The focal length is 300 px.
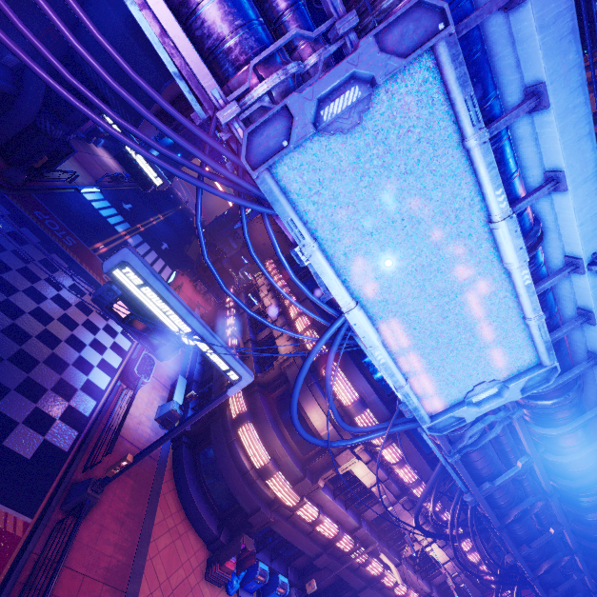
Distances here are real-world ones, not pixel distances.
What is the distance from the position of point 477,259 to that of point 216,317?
26795 mm

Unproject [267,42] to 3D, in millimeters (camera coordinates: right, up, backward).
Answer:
(-491, 3989, -4785)

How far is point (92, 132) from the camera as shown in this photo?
3507 centimetres

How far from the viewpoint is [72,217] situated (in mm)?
22025

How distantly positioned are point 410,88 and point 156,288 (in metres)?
7.11

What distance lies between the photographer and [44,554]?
8.45 m

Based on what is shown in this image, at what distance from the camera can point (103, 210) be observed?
27.5 metres

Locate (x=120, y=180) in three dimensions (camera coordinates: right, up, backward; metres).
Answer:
(-20.24, 13.39, -34.77)

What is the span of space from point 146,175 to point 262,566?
881 inches

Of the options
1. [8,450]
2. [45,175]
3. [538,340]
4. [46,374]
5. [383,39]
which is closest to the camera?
[383,39]

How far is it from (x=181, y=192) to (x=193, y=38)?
7958 centimetres

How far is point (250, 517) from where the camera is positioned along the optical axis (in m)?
13.3

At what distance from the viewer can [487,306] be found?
18.9 feet

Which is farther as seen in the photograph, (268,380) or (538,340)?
(268,380)

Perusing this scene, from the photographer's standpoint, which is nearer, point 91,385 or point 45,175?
point 91,385

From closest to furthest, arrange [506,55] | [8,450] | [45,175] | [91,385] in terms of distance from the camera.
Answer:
[506,55] → [8,450] → [91,385] → [45,175]

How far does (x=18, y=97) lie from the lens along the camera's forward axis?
17.1m

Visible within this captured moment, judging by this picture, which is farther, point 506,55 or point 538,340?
point 538,340

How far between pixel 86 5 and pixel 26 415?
19872mm

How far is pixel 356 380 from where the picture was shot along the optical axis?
13.4 meters

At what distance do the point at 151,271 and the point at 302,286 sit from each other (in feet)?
13.0

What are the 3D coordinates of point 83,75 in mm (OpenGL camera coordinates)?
(-13136, 13583, -18728)

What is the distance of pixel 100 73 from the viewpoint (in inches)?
176
